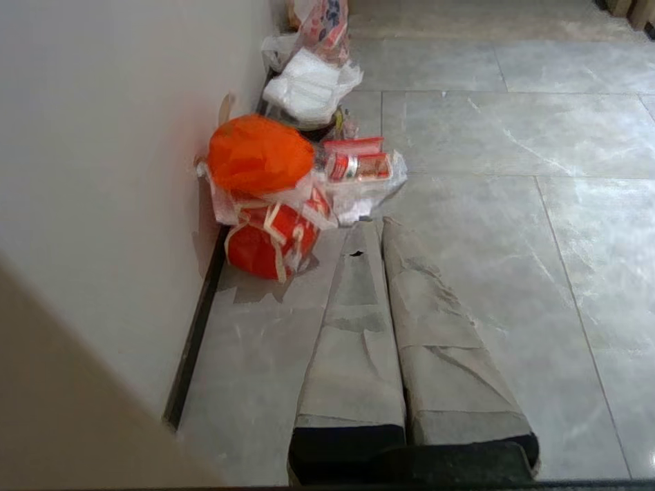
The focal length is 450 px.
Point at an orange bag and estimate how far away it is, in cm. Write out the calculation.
Position in the image: (260, 157)
Edge pixels: (209, 148), (313, 164)
Span in pixels = √((313 − 209)² + (164 − 148)²) = 105 px
True span ≈ 19.0 cm
Distance = focal length × true span / span in pixels = 450 × 19.0 / 105 = 81.4 cm
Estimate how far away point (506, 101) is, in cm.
139.7
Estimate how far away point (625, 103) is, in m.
1.375
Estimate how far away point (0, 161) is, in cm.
40.4
